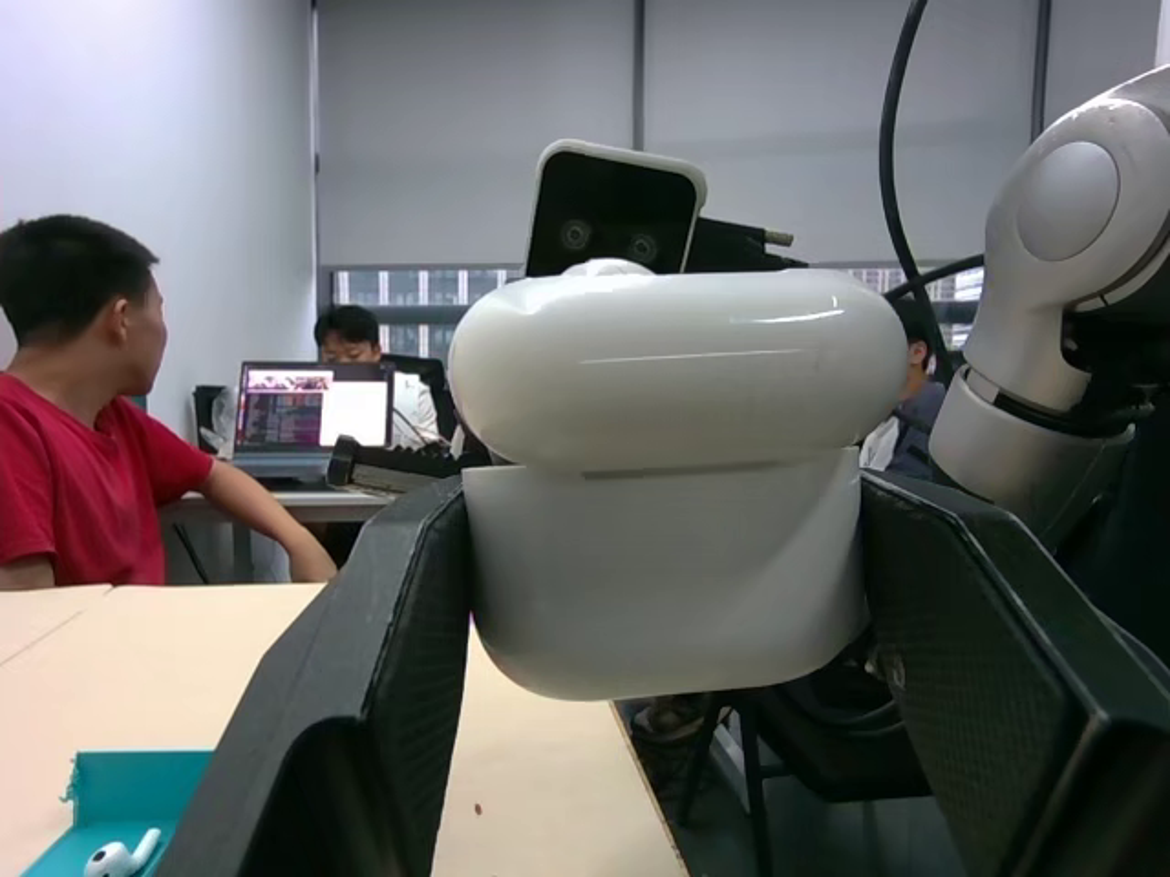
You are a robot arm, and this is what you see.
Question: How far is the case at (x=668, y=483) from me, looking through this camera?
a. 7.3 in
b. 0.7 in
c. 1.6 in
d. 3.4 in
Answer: d

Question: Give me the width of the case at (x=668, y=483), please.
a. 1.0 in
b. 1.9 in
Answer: b

